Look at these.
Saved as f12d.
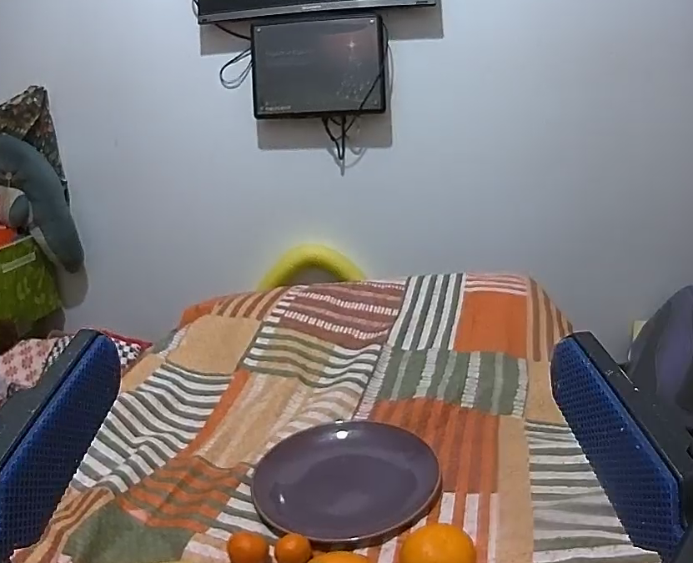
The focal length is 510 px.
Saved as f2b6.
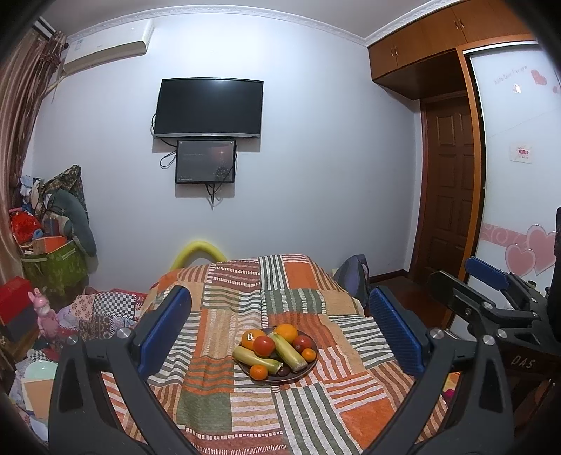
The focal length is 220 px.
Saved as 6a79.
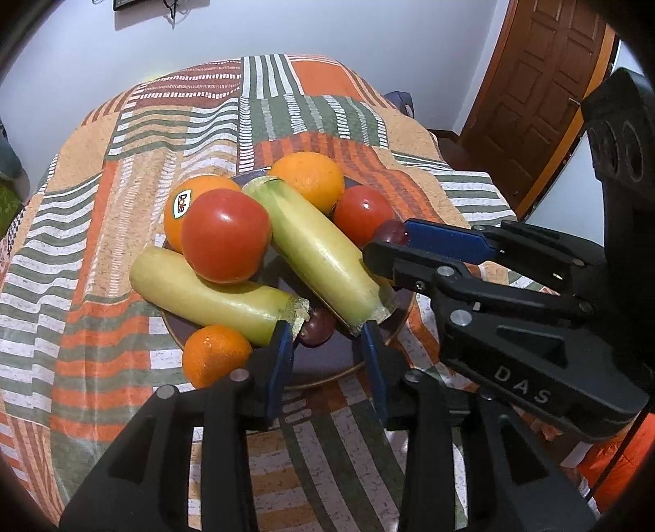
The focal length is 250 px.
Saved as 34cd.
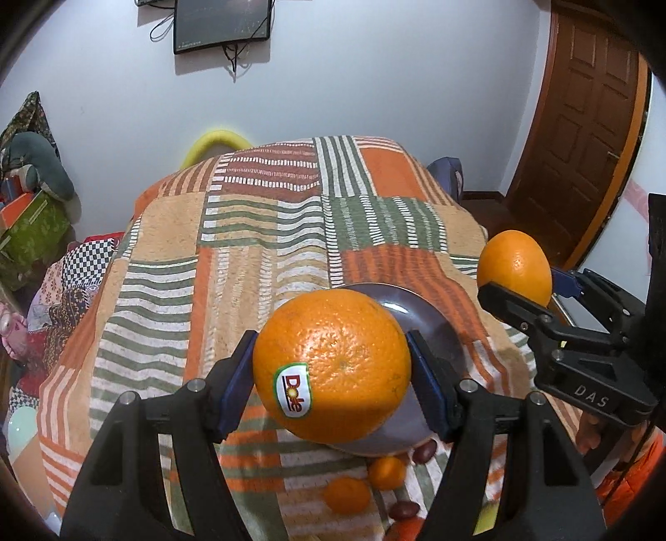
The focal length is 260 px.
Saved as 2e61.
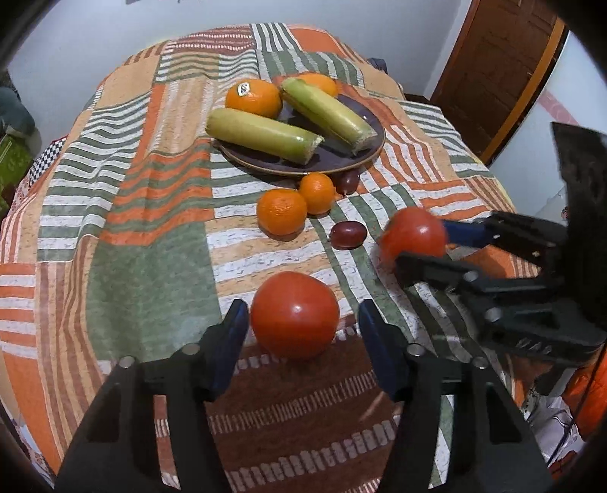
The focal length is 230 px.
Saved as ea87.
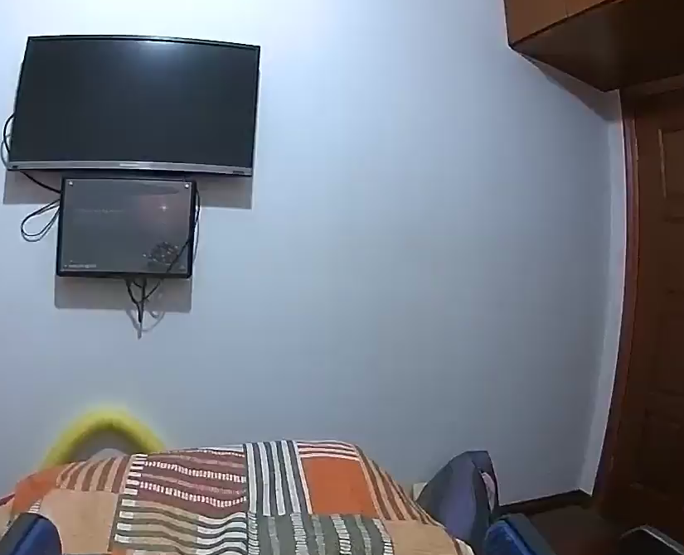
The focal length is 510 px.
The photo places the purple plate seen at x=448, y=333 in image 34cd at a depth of 0.3 m.
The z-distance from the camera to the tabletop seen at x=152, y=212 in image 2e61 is 0.2 m.
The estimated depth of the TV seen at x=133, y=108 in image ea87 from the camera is 1.3 m.
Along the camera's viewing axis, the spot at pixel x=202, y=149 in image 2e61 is 0.2 m out.
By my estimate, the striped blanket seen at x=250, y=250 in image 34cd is 0.3 m from the camera.
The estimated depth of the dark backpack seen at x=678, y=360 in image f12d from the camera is 1.3 m.
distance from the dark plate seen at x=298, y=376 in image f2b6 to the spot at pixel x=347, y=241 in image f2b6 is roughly 1.6 m
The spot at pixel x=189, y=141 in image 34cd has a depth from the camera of 0.9 m.
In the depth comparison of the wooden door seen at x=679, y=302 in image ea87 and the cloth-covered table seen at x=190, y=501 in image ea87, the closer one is the cloth-covered table.
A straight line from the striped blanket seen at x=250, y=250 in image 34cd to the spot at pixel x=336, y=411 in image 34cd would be 0.3 m long.
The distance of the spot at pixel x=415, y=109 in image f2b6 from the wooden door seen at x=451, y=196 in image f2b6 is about 1.0 m.
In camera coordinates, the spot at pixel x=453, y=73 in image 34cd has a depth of 1.0 m.
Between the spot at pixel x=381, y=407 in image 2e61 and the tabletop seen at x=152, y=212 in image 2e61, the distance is 0.2 m.
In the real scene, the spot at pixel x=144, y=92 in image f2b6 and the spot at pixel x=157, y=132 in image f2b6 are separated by 0.4 m, point to point.
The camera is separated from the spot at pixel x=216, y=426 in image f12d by 0.6 m.
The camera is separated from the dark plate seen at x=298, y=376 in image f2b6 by 0.4 m.
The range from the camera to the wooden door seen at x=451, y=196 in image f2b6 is 1.6 m.
